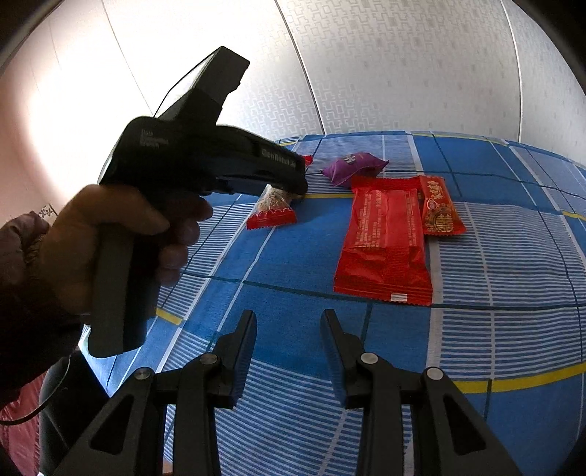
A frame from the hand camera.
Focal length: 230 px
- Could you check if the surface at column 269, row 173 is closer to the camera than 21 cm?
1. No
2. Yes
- 2.
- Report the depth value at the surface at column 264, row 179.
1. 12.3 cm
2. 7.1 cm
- 1.
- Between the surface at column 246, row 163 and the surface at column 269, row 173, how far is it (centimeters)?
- 1.9 cm.
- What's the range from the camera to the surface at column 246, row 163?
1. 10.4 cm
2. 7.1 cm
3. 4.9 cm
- 1.
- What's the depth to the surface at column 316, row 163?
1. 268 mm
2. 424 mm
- 1.
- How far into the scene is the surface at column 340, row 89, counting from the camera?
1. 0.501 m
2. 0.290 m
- 2.
